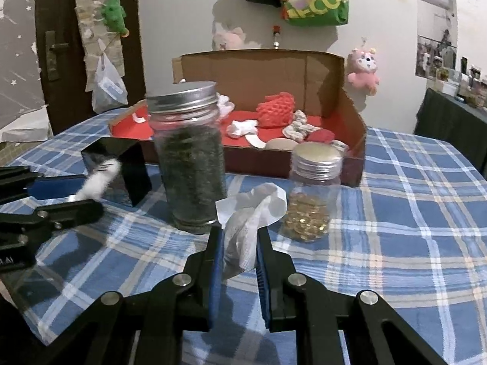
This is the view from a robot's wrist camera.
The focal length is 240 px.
the red plush at (276,112) real width (centimeters) ... 7.0
distance the red plush at (276,112) to the cardboard box at (246,76) (centimeters) ... 13.1
